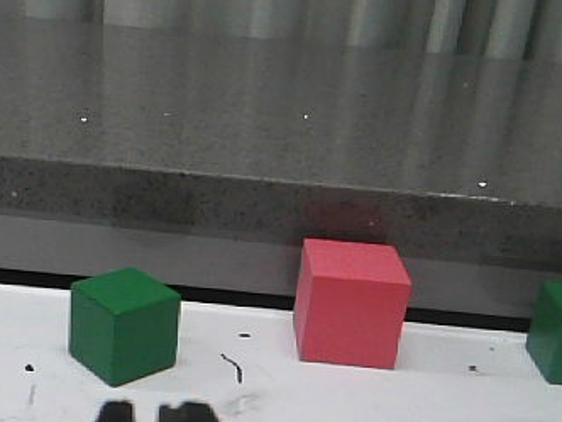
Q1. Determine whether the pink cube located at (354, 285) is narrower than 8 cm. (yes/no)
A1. Yes

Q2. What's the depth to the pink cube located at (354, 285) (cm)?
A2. Maybe 49.7 cm.

